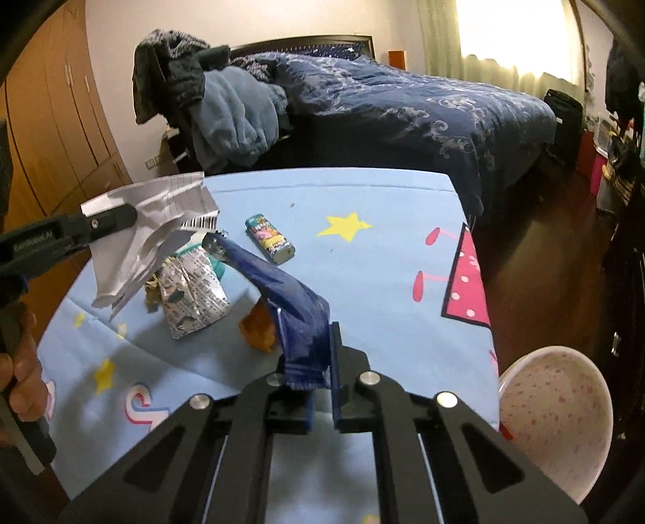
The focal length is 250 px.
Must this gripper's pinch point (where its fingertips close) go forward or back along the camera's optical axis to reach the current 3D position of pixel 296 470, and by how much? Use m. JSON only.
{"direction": "back", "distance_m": 0.027}

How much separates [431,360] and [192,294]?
7.49 inches

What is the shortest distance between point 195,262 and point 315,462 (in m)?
0.187

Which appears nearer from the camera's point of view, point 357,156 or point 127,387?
point 127,387

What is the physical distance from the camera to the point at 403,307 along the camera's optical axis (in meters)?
0.169

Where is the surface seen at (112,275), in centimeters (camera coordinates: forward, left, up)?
(12.6, 14.5, -0.5)

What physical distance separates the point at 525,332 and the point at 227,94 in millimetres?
1193

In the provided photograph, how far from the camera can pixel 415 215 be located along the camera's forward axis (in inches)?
9.59

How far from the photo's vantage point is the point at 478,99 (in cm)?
42.7

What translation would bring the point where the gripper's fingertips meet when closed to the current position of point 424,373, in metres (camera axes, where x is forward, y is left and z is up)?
(0.003, -0.060, -0.028)

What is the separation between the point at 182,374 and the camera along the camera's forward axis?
0.150m

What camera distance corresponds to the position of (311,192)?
0.306m

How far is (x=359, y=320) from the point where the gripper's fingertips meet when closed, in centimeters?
4.5

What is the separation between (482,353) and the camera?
5.19 inches

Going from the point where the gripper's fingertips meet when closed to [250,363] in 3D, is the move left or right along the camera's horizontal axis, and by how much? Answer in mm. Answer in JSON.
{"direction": "left", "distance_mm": 50}

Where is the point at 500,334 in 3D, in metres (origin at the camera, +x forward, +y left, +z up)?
(0.608, -0.548, -0.206)

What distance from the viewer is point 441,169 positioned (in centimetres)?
43.8

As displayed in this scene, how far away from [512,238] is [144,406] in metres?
1.252

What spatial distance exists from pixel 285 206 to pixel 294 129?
64.5 cm

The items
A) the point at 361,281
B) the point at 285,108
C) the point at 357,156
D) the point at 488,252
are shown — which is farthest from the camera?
the point at 488,252

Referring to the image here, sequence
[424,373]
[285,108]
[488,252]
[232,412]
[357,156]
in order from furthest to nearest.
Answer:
[488,252]
[285,108]
[357,156]
[424,373]
[232,412]

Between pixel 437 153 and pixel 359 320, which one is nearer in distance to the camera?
pixel 359 320

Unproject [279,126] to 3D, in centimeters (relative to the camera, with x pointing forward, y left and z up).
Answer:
(72.9, 14.9, 47.8)

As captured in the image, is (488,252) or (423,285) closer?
(423,285)

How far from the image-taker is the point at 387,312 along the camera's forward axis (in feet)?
0.551

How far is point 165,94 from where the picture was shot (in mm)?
499

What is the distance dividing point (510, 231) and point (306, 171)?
1037 mm
